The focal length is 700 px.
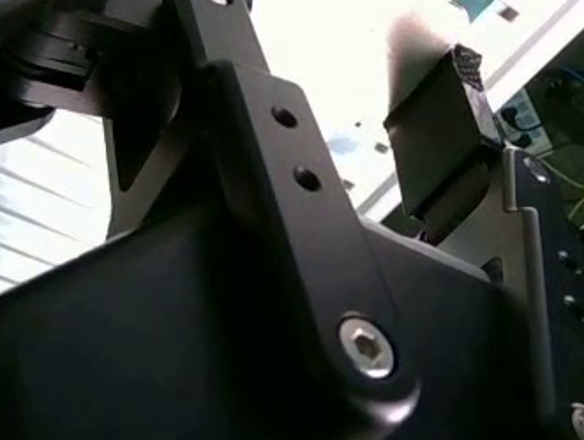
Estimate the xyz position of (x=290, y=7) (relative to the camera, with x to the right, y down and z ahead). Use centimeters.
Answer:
(0.0, -4.4, 14.5)

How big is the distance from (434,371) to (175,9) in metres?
0.063

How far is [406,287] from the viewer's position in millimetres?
91

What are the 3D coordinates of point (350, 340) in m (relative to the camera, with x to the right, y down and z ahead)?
(0.006, 0.012, 0.070)

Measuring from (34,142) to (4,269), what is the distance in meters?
0.152

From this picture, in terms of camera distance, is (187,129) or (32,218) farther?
(32,218)

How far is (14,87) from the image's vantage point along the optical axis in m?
0.105

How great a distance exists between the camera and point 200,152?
3.72 inches

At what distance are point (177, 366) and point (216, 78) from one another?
0.134 feet

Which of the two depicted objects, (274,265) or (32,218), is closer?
(274,265)

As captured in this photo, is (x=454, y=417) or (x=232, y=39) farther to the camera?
(x=232, y=39)

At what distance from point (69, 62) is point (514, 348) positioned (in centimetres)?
7.6

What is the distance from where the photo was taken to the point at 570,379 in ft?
0.276

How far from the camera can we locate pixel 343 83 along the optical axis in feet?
0.523

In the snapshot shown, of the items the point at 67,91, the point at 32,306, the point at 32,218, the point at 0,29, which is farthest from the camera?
the point at 32,218

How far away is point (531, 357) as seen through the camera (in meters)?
0.086

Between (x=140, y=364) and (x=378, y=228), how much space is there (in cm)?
4.2

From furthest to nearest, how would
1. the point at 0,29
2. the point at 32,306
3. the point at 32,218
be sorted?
1. the point at 32,218
2. the point at 0,29
3. the point at 32,306

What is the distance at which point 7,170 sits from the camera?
0.457 meters

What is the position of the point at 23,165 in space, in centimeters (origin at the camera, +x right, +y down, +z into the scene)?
(-17.5, -3.6, 45.4)

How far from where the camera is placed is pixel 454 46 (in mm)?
159

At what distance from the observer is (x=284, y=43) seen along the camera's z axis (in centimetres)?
15.0
